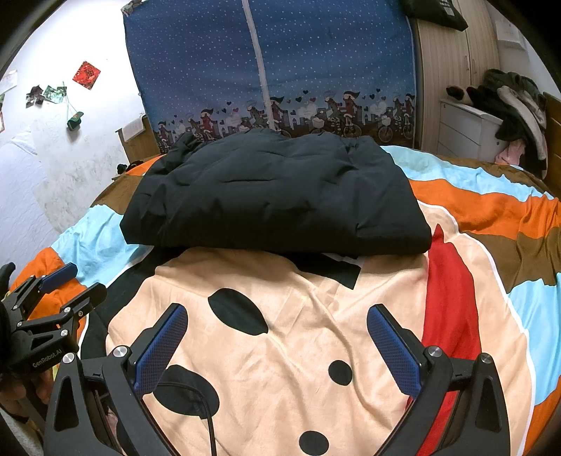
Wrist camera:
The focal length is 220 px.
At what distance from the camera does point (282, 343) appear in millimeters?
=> 218 millimetres
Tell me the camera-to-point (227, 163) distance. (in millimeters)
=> 308 millimetres
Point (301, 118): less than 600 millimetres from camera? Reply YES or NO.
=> NO
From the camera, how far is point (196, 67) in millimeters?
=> 763 millimetres
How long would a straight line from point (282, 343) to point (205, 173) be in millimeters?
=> 261 millimetres
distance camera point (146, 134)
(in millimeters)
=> 1196 millimetres
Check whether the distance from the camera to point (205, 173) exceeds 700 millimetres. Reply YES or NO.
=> NO
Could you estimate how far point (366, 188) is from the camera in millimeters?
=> 268 millimetres
